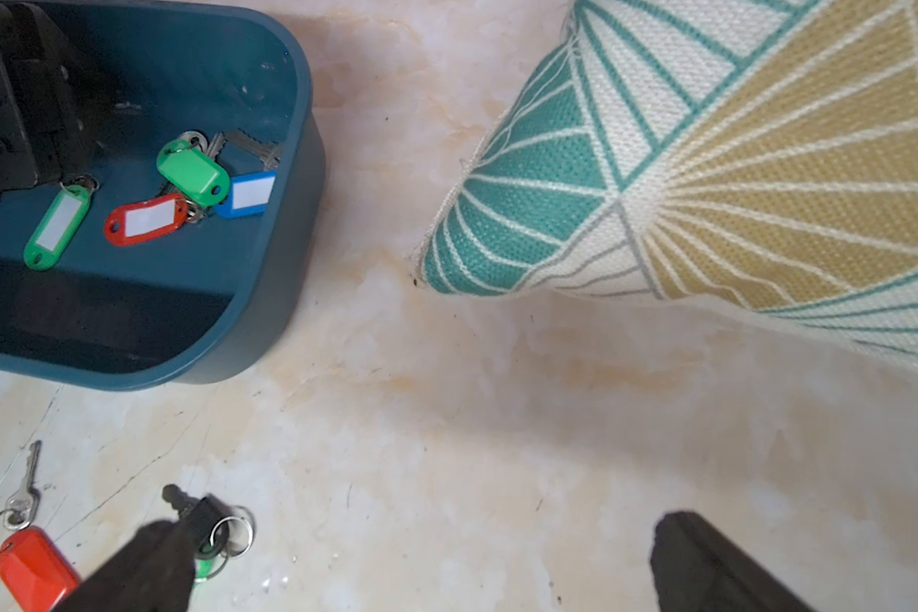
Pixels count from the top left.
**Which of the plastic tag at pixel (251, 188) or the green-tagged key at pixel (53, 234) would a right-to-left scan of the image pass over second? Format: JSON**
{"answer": "the green-tagged key"}

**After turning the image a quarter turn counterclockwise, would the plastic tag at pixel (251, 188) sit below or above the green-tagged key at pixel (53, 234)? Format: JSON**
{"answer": "above"}

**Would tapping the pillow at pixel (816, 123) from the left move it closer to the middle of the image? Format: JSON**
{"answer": "no"}

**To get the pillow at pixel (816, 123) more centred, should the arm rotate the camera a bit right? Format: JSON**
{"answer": "yes"}

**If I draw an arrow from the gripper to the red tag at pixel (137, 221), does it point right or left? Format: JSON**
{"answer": "left"}

